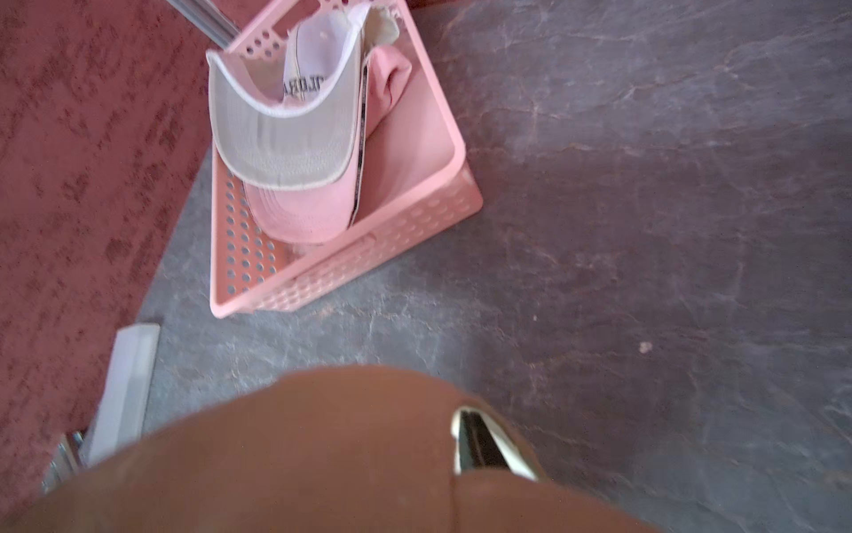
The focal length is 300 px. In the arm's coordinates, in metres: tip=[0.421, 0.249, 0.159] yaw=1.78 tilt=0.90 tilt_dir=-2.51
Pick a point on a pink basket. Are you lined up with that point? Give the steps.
Pink basket: at (418, 187)
Where the gripper would land if it went straight down: (513, 398)
Offset right in the image ~ -0.032 m
Offset up in the image ~ 0.122 m
Image right, in the arm's axes = (cos(yaw), sin(yaw)) = (cos(1.78), sin(1.78)) = (-0.208, 0.978)
Image up, in the arm's axes = (-sin(yaw), cos(yaw)) = (-0.978, -0.208)
Move = offset right * image right + offset up * image up = -0.032 * (-0.208, 0.978) + 0.122 * (-0.978, -0.208) = (-0.113, -0.057) m
Goal = tip + move = (0.421, 0.249) + (-0.113, -0.057) = (0.308, 0.192) m
Distance to move = sqrt((-0.113)**2 + (-0.057)**2) = 0.127 m
Lined up (within 0.02 m)? 0.127 >= 0.02, so no
